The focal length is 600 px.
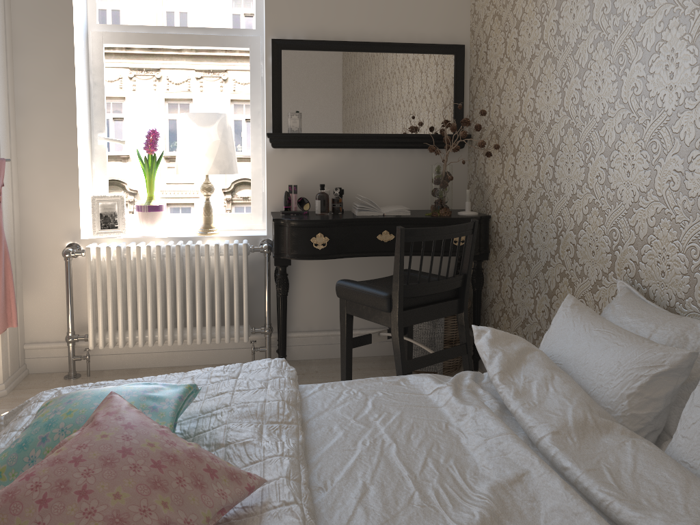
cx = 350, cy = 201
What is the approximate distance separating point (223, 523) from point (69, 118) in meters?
2.56

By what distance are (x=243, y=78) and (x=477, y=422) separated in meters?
2.52

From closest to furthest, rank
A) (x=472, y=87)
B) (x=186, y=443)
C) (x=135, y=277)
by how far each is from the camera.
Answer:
(x=186, y=443)
(x=135, y=277)
(x=472, y=87)

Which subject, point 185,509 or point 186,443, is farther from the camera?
point 186,443

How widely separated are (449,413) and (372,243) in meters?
1.50

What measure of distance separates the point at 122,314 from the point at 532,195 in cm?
206

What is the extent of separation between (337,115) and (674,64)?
1.83 meters

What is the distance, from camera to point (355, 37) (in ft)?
10.6

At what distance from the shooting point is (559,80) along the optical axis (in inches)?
93.2

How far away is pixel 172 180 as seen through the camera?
3.40m

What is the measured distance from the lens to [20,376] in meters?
3.00

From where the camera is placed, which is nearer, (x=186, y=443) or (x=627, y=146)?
(x=186, y=443)

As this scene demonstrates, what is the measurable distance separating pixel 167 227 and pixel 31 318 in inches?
32.4

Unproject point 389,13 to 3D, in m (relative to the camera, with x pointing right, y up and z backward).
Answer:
(0.22, 1.02, -3.26)

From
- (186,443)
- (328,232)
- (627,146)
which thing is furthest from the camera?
(328,232)

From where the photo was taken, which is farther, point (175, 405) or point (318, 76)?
point (318, 76)

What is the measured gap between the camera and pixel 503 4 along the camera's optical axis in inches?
114

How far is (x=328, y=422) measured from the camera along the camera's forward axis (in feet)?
4.82

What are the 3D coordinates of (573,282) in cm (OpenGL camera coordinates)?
(84, -31, -228)

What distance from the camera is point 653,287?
182cm

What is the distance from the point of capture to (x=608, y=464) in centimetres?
117

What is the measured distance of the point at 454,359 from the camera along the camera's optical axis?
122 inches

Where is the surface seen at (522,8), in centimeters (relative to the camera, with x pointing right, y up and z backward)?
(77, 86, -269)
